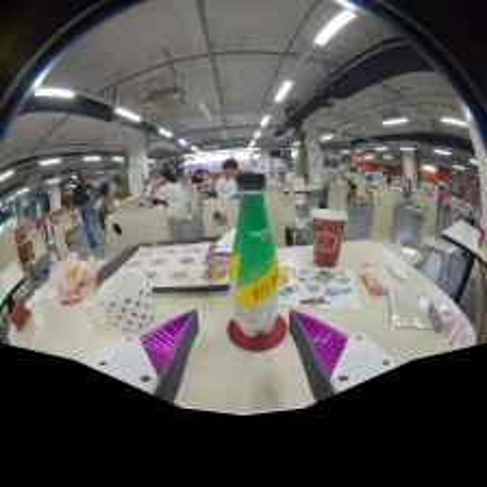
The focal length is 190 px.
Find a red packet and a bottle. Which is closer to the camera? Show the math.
Red packet: at (370, 283), depth ≈ 33.0 cm
Bottle: at (255, 277), depth ≈ 18.5 cm
Compare the depths: 18.5 < 33.0
Closer to the camera: bottle
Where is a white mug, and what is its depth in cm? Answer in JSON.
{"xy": [127, 301], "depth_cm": 21.3}
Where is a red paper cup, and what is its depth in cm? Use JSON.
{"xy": [329, 225], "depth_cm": 38.1}
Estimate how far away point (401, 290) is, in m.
0.279
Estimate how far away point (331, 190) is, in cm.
165.8
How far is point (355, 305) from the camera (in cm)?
28.2
